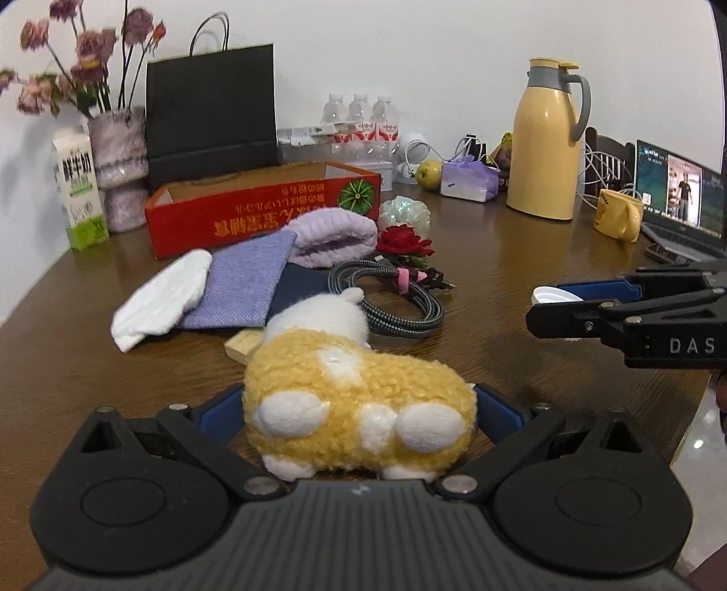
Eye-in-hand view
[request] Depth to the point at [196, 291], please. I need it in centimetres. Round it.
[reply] 24
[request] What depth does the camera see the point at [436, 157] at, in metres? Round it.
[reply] 0.82
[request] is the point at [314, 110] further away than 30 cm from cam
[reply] Yep.
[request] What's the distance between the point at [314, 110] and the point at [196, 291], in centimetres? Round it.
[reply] 63
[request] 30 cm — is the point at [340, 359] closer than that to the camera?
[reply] Yep.
